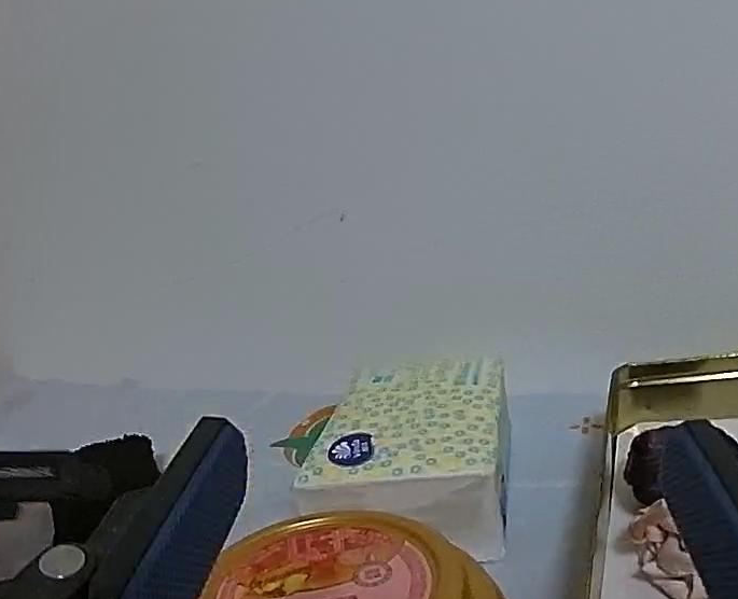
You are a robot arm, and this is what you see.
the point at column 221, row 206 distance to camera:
48.5cm
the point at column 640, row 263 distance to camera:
39.0cm
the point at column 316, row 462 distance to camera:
30.5cm
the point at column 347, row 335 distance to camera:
48.7cm
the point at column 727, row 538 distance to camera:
8.4cm
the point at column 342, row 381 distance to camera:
50.2cm
